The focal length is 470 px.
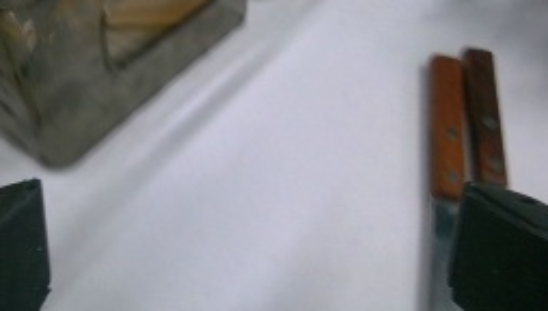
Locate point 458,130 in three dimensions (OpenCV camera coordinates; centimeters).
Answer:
(8.2, -1.1, 22.5)

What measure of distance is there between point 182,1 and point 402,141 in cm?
12.0

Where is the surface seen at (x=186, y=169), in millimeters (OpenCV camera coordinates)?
(-38, 6, 198)

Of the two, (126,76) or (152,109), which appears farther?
(152,109)

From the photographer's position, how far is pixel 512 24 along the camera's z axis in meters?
0.31

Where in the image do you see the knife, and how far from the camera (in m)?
(447, 130), 0.224 m

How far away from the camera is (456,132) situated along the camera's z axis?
0.736 feet

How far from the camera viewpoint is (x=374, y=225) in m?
0.19

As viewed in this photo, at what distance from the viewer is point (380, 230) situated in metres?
0.19

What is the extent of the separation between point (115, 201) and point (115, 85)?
0.159 feet

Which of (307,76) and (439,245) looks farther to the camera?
(307,76)

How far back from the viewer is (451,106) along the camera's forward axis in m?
0.24

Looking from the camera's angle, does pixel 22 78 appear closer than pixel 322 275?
Yes

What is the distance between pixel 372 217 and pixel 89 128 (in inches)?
4.81

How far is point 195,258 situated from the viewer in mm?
172

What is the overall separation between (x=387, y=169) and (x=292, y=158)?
0.04 meters

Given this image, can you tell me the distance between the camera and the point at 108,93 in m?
0.19

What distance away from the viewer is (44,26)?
140 mm
